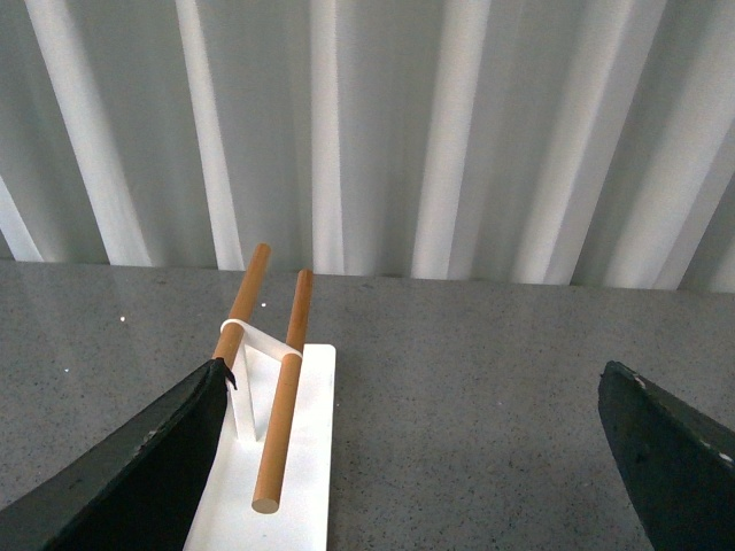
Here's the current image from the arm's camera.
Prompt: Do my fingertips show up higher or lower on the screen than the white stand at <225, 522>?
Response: higher

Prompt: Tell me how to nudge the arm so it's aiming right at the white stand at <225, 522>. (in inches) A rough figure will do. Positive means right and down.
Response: (-4, 10)

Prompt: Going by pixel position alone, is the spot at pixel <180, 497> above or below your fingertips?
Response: below

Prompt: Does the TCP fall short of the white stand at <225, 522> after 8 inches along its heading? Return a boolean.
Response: false

